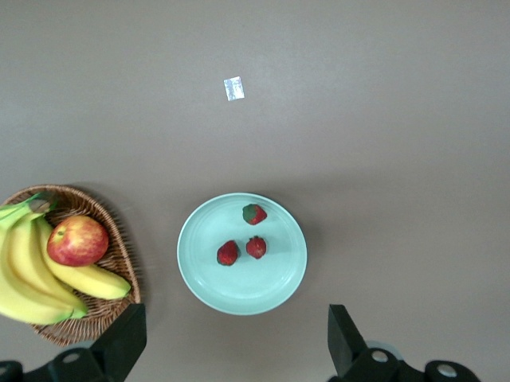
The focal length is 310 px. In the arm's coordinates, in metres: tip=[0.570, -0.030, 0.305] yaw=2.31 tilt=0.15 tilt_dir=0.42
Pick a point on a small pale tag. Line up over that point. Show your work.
Small pale tag: pixel (233, 88)
Where the gripper would land: (260, 187)
Gap right in the picture ≈ -0.034 m
Gap up in the picture ≈ 0.145 m
Picture right, in the arm's axes = (cos(yaw), sin(yaw)) = (cos(2.31), sin(2.31)) = (-0.674, 0.739)
Picture up, in the arm's axes = (-sin(yaw), cos(yaw)) = (-0.739, -0.674)
Move = gap right × picture right + gap up × picture up = -0.034 × (-0.674, 0.739) + 0.145 × (-0.739, -0.674) = (-0.084, -0.123) m
New position = tip + move = (0.570, -0.030) + (-0.084, -0.123) = (0.486, -0.153) m
Distance to move = √((-0.084)² + (-0.123)²) = 0.149 m
Already lined up (within 0.02 m)? 0.149 ≥ 0.02, so no
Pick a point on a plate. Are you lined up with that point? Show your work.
Plate: pixel (239, 290)
Where the gripper would land: (260, 187)
Gap right in the picture ≈ -0.037 m
Gap up in the picture ≈ -0.169 m
Picture right, in the arm's axes = (cos(yaw), sin(yaw)) = (cos(2.31), sin(2.31)) = (-0.674, 0.739)
Picture up, in the arm's axes = (-sin(yaw), cos(yaw)) = (-0.739, -0.674)
Move = gap right × picture right + gap up × picture up = -0.037 × (-0.674, 0.739) + (-0.169) × (-0.739, -0.674) = (0.150, 0.087) m
New position = tip + move = (0.570, -0.030) + (0.150, 0.087) = (0.720, 0.057) m
Distance to move = √(0.150² + 0.087²) = 0.173 m
Lined up (within 0.02 m)? 0.173 ≥ 0.02, so no
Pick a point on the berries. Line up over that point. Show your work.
Berries: pixel (229, 253)
Where the gripper would land: (260, 187)
Gap right in the picture ≈ -0.047 m
Gap up in the picture ≈ -0.094 m
Picture right, in the arm's axes = (cos(yaw), sin(yaw)) = (cos(2.31), sin(2.31)) = (-0.674, 0.739)
Picture up, in the arm's axes = (-sin(yaw), cos(yaw)) = (-0.739, -0.674)
Move = gap right × picture right + gap up × picture up = -0.047 × (-0.674, 0.739) + (-0.094) × (-0.739, -0.674) = (0.101, 0.029) m
New position = tip + move = (0.570, -0.030) + (0.101, 0.029) = (0.671, -0.001) m
Distance to move = √(0.101² + 0.029²) = 0.105 m
Already lined up (within 0.02 m)? 0.105 ≥ 0.02, so no
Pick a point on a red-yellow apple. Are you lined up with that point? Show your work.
Red-yellow apple: pixel (78, 240)
Where the gripper would land: (260, 187)
Gap right in the picture ≈ -0.251 m
Gap up in the picture ≈ -0.057 m
Picture right, in the arm's axes = (cos(yaw), sin(yaw)) = (cos(2.31), sin(2.31)) = (-0.674, 0.739)
Picture up, in the arm's axes = (-sin(yaw), cos(yaw)) = (-0.739, -0.674)
Move = gap right × picture right + gap up × picture up = -0.251 × (-0.674, 0.739) + (-0.057) × (-0.739, -0.674) = (0.211, -0.147) m
New position = tip + move = (0.570, -0.030) + (0.211, -0.147) = (0.781, -0.177) m
Distance to move = √(0.211² + (-0.147)²) = 0.257 m
Lined up (within 0.02 m)? 0.257 ≥ 0.02, so no
